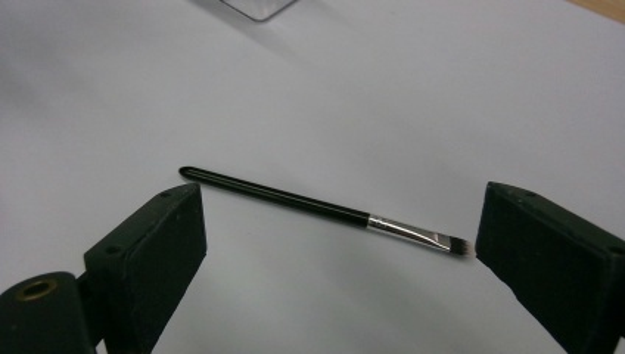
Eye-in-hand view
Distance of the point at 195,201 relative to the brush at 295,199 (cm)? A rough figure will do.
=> 8cm
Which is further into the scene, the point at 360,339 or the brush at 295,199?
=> the brush at 295,199
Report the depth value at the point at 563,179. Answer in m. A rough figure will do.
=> 0.18m
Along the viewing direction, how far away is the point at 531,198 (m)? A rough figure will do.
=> 0.08m
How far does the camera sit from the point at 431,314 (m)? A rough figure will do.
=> 0.14m
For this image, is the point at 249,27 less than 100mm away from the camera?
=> nope
